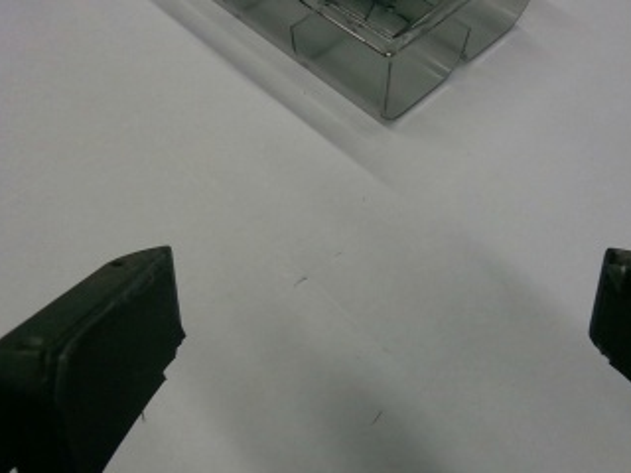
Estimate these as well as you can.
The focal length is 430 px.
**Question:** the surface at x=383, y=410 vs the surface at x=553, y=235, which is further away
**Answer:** Between the surface at x=383, y=410 and the surface at x=553, y=235, the one lying at greater depth is the surface at x=553, y=235.

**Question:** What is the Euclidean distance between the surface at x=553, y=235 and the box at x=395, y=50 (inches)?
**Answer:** The surface at x=553, y=235 and the box at x=395, y=50 are 4.0 inches apart.

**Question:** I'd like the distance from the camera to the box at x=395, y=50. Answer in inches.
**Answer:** The camera sees the box at x=395, y=50 at a depth of 6.5 inches.

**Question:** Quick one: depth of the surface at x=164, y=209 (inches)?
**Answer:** From the viewpoint of this photo, the surface at x=164, y=209 is 7.6 inches away.

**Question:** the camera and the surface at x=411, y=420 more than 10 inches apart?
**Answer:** no

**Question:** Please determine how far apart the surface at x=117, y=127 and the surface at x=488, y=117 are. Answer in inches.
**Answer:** The surface at x=117, y=127 and the surface at x=488, y=117 sit about 7.2 inches from each other.

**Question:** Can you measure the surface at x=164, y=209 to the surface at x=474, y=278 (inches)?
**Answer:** The straight-line distance between the surface at x=164, y=209 and the surface at x=474, y=278 is 5.3 inches.

